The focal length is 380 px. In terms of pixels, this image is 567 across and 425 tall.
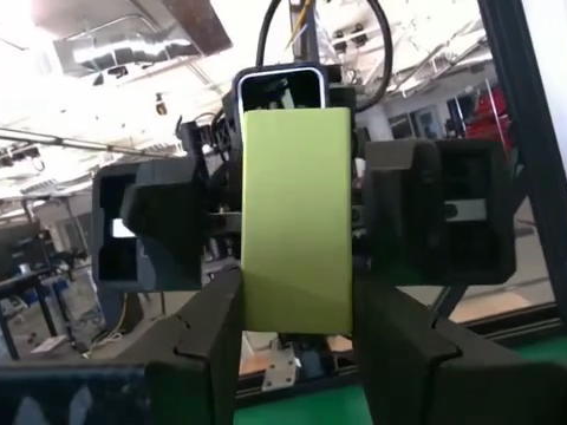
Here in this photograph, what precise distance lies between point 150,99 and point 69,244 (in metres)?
2.20

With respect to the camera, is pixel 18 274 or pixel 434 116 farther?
pixel 434 116

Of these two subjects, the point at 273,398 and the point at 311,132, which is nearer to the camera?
the point at 311,132

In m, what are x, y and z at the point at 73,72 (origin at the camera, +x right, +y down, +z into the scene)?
(-1.916, -1.280, 3.372)

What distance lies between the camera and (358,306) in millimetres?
92

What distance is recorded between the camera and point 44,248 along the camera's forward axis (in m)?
4.01

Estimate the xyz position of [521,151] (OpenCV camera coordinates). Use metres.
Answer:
(0.302, -0.077, 0.503)

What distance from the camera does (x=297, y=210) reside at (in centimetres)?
9.5

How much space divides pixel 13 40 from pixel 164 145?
88.32 inches

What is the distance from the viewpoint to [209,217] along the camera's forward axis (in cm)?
17.8

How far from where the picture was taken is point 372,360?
8.5cm

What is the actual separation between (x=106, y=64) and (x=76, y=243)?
8.526 ft

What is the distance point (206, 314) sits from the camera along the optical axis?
7.4 centimetres

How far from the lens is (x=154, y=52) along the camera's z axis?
11.584ft

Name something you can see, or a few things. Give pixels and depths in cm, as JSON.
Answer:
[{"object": "block", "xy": [295, 213], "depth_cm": 9.5}]

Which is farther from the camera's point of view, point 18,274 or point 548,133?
point 18,274

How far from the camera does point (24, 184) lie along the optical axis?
478.3cm

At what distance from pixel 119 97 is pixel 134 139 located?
581 millimetres
